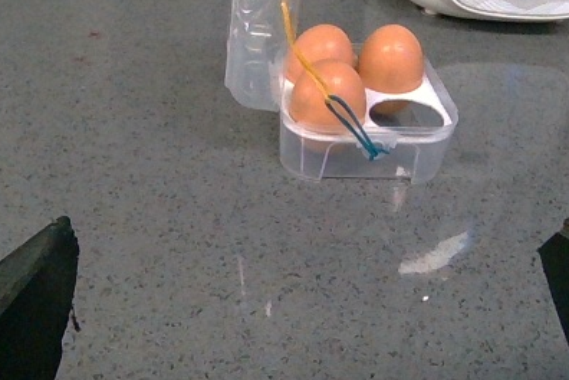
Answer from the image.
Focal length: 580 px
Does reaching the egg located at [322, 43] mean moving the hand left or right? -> right
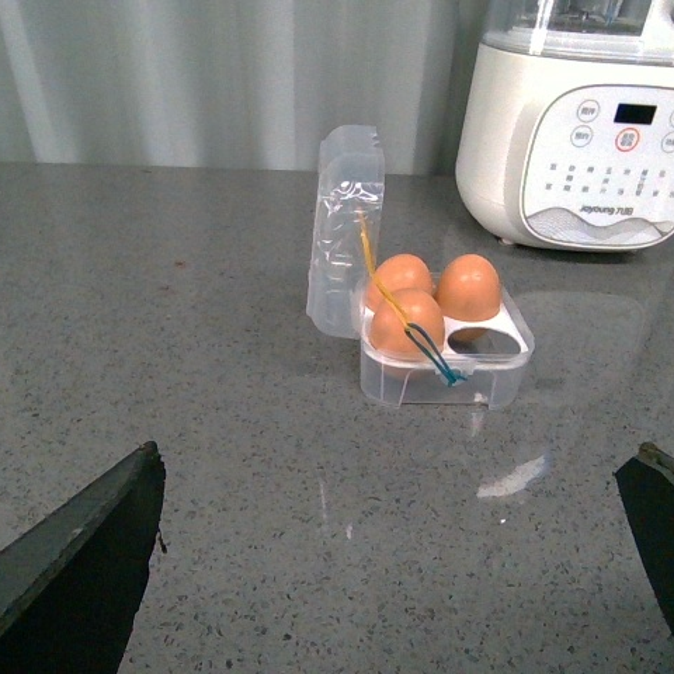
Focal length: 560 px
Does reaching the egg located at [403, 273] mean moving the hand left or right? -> right
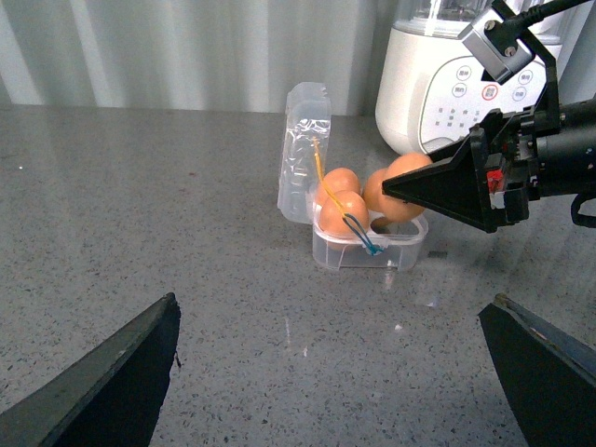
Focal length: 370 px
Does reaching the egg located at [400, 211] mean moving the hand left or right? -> right
